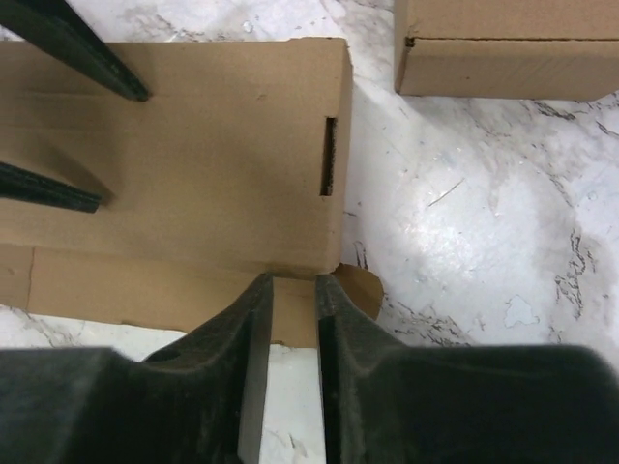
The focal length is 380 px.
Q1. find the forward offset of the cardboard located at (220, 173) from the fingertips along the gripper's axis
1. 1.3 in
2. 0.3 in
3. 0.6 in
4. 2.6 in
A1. 1. 1.3 in

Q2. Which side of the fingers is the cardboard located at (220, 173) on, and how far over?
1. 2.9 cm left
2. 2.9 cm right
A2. 1. 2.9 cm left

